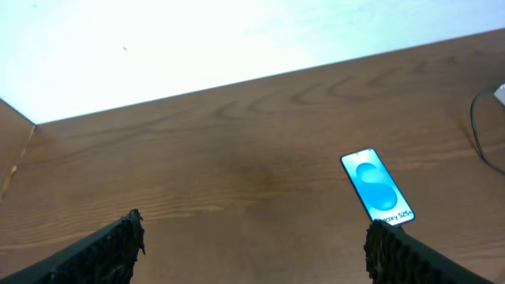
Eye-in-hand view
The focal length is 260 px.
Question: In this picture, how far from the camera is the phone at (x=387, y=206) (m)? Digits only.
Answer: 0.471

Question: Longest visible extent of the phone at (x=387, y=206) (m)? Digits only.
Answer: 0.156

